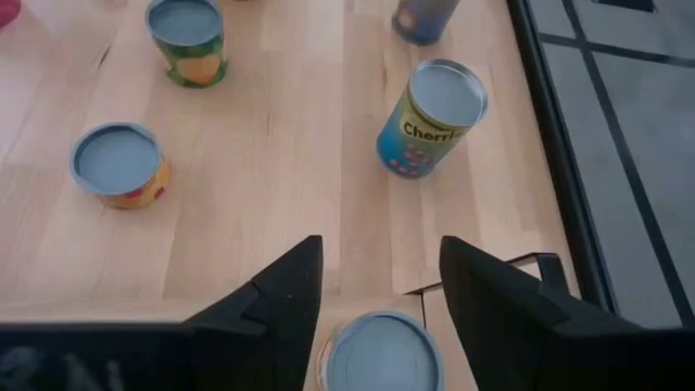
Question: Approach-axis distance from fingertips to the can near column 380, row 353, please.
Answer: 5.4 centimeters

Question: Robot, how far up or down in your own frame do you need to shift to line up with the can near column 380, row 353?
Answer: 9.3 centimeters down

